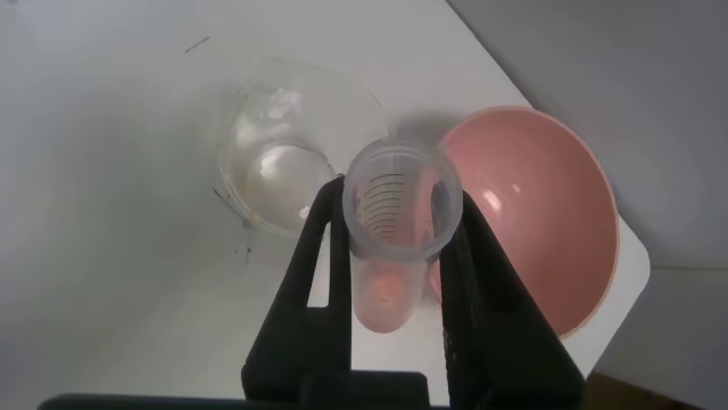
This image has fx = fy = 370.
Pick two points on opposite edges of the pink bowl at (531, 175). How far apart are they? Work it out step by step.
True size ≈ 14.2 cm
Edges: (489, 109), (605, 293)
Apparent size = sqrt((605 - 489)^2 + (293 - 109)^2) = 218 px
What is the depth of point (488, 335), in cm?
7.3
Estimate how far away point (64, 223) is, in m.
0.221
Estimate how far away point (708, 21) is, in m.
0.208
